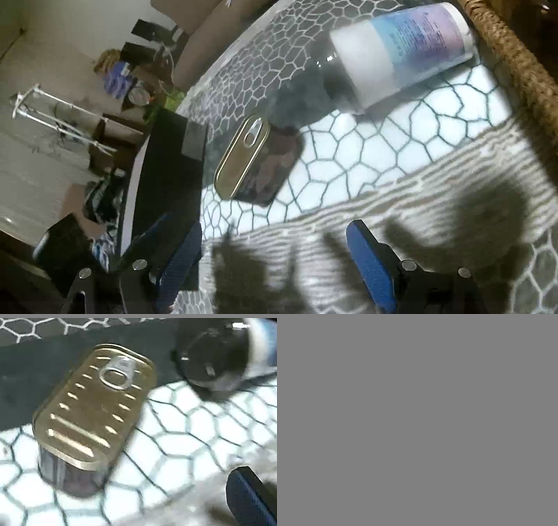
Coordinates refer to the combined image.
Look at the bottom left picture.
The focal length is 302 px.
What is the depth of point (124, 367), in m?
0.204
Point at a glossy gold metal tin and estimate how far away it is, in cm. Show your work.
Location: (95, 409)
Endpoints: (49, 397), (129, 439)
Size in pixels = √((129 − 49)² + (439 − 397)²) = 90 px
Physical size ≈ 5.3 cm
Depth = focal length × physical size / size in pixels = 302 × 5.3 / 90 = 17.8 cm
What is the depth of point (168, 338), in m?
0.320
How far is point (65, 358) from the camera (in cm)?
27.6
